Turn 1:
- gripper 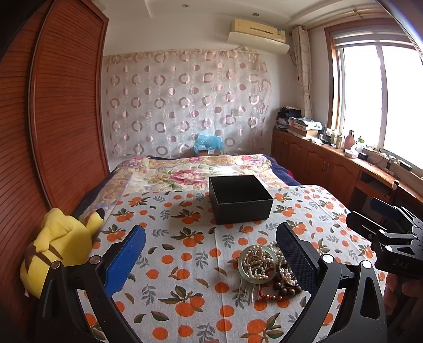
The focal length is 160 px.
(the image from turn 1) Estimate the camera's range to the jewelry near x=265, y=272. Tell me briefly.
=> 223 mm from the camera.
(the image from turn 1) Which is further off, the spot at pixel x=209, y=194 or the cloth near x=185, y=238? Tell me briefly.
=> The spot at pixel x=209, y=194 lies farther out.
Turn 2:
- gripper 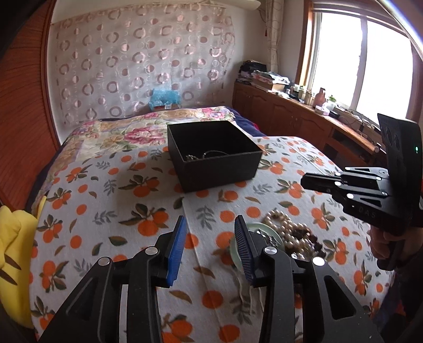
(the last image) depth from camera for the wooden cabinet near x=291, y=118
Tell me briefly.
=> It's roughly 1364 mm from the lens.
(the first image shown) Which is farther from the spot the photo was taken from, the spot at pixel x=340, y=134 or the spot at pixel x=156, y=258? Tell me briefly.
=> The spot at pixel x=340, y=134 is the farther one.
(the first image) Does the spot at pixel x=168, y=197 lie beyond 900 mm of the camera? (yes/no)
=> No
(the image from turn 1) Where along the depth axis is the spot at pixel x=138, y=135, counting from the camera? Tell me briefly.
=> The camera is 1978 mm from the spot at pixel x=138, y=135.
